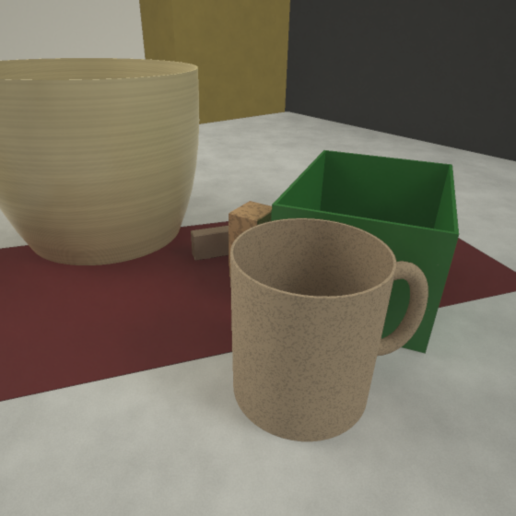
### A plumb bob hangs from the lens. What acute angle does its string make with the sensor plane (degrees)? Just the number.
29

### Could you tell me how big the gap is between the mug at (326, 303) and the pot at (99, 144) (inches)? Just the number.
5.7

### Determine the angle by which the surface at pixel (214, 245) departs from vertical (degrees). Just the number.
0

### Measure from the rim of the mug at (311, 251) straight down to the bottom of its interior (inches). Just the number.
3.6

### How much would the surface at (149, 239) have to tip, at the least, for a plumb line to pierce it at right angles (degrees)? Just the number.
69

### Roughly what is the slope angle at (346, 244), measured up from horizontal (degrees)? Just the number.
90

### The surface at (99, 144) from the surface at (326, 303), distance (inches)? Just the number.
8.9

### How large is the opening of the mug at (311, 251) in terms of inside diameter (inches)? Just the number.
3.2

